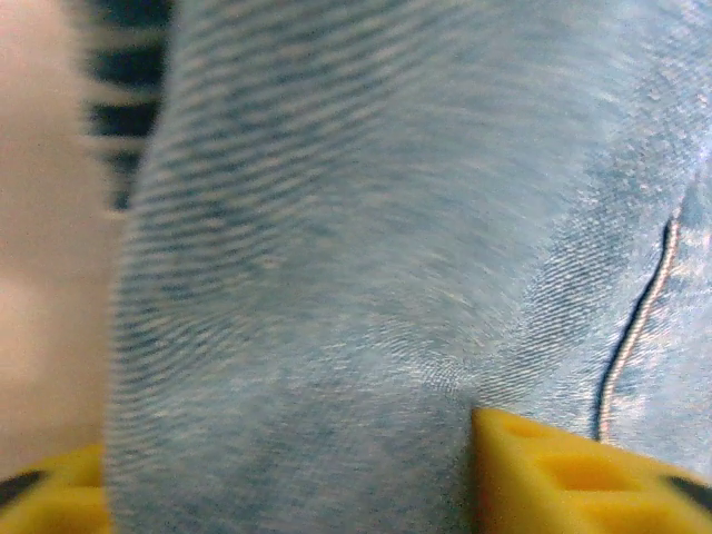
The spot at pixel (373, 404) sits 0.074m from the camera.
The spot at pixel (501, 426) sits 0.081m from the camera.
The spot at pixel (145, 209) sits 0.052m from the camera.
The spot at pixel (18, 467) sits 0.076m from the camera.
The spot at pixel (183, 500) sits 0.063m from the camera.
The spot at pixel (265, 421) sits 0.065m from the camera.
